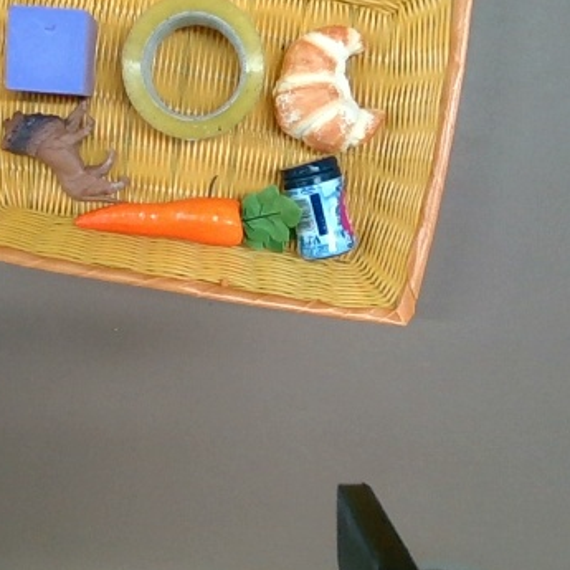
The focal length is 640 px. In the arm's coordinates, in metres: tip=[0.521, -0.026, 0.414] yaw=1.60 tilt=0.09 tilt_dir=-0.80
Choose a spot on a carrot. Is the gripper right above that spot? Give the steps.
Carrot: pixel (207, 220)
Spot straight below the gripper: (208, 251)
Gap right in the picture ≈ 0.000 m
Gap up in the picture ≈ 0.027 m
Picture right, in the arm's axes = (cos(yaw), sin(yaw)) = (cos(1.60), sin(1.60)) = (-0.029, 1.000)
Picture up, in the arm's axes = (-sin(yaw), cos(yaw)) = (-1.000, -0.029)
Move = gap right × picture right + gap up × picture up = 0.000 × (-0.029, 1.000) + 0.027 × (-1.000, -0.029) = (-0.027, -0.001) m
Target = tip + move = (0.521, -0.026) + (-0.027, -0.001) = (0.494, -0.027) m
Length of the move = √((-0.027)² + (-0.001)²) = 0.027 m
Lined up (within 0.02 m)? 0.027 ≥ 0.02, so no
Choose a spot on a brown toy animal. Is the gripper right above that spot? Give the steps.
Brown toy animal: pixel (52, 137)
Spot straight below the gripper: (208, 251)
Gap right in the picture ≈ -0.128 m
Gap up in the picture ≈ 0.098 m
Picture right, in the arm's axes = (cos(yaw), sin(yaw)) = (cos(1.60), sin(1.60)) = (-0.029, 1.000)
Picture up, in the arm's axes = (-sin(yaw), cos(yaw)) = (-1.000, -0.029)
Move = gap right × picture right + gap up × picture up = -0.128 × (-0.029, 1.000) + 0.098 × (-1.000, -0.029) = (-0.094, -0.131) m
Target = tip + move = (0.521, -0.026) + (-0.094, -0.131) = (0.427, -0.157) m
Length of the move = √((-0.094)² + (-0.131)²) = 0.161 m
Lined up (within 0.02 m)? 0.161 ≥ 0.02, so no
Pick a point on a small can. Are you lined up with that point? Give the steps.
Small can: pixel (313, 185)
Spot straight below the gripper: (208, 251)
Gap right in the picture ≈ 0.086 m
Gap up in the picture ≈ 0.057 m
Picture right, in the arm's axes = (cos(yaw), sin(yaw)) = (cos(1.60), sin(1.60)) = (-0.029, 1.000)
Picture up, in the arm's axes = (-sin(yaw), cos(yaw)) = (-1.000, -0.029)
Move = gap right × picture right + gap up × picture up = 0.086 × (-0.029, 1.000) + 0.057 × (-1.000, -0.029) = (-0.059, 0.084) m
Target = tip + move = (0.521, -0.026) + (-0.059, 0.084) = (0.462, 0.058) m
Length of the move = √((-0.059)² + 0.084²) = 0.103 m
Lined up (within 0.02 m)? 0.103 ≥ 0.02, so no
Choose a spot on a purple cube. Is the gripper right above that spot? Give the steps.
Purple cube: pixel (52, 42)
Spot straight below the gripper: (208, 251)
Gap right in the picture ≈ -0.115 m
Gap up in the picture ≈ 0.168 m
Picture right, in the arm's axes = (cos(yaw), sin(yaw)) = (cos(1.60), sin(1.60)) = (-0.029, 1.000)
Picture up, in the arm's axes = (-sin(yaw), cos(yaw)) = (-1.000, -0.029)
Move = gap right × picture right + gap up × picture up = -0.115 × (-0.029, 1.000) + 0.168 × (-1.000, -0.029) = (-0.165, -0.120) m
Target = tip + move = (0.521, -0.026) + (-0.165, -0.120) = (0.356, -0.146) m
Length of the move = √((-0.165)² + (-0.120)²) = 0.204 m
Lined up (within 0.02 m)? 0.204 ≥ 0.02, so no
